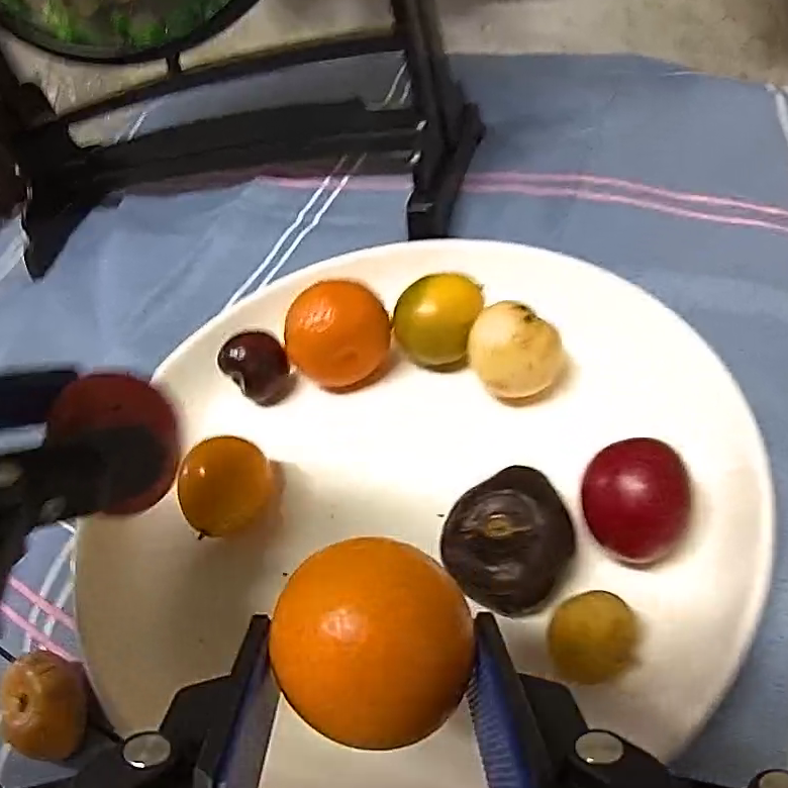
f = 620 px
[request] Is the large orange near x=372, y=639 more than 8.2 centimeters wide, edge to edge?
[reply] no
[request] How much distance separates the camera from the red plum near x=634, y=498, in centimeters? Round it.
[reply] approximately 18 centimeters
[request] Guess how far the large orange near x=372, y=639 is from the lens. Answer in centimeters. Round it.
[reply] approximately 10 centimeters
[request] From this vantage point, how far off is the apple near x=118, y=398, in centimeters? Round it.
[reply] approximately 16 centimeters
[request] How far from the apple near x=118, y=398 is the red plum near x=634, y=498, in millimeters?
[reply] approximately 152 millimeters
